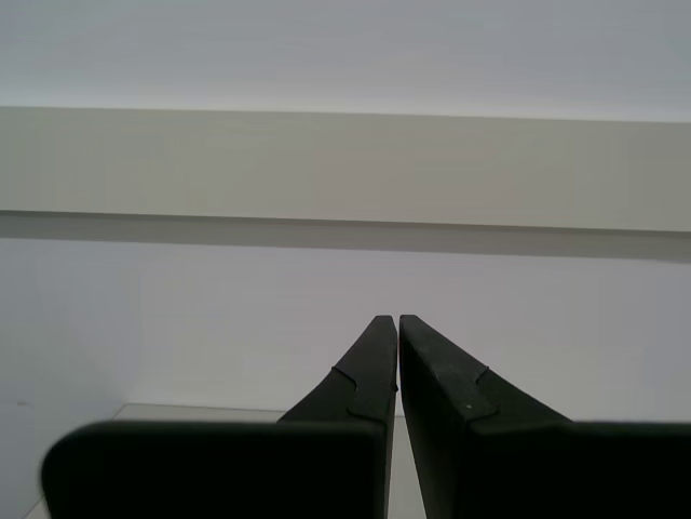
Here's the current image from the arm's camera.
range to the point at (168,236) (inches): 21.1
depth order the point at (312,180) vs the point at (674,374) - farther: point at (674,374)
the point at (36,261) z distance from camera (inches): 21.6
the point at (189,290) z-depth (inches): 22.0
